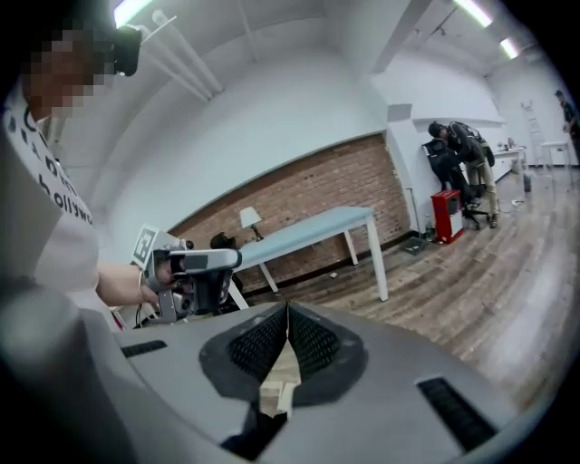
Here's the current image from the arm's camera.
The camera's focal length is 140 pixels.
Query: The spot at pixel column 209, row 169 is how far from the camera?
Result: 1.43 meters
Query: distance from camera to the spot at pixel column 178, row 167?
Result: 1.44 meters
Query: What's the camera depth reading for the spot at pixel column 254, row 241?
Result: 1.61 meters
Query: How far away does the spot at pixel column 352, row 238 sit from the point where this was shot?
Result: 1.60 meters
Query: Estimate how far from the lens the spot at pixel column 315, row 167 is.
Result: 1.46 meters
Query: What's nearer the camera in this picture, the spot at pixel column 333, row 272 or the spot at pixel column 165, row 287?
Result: the spot at pixel column 165, row 287
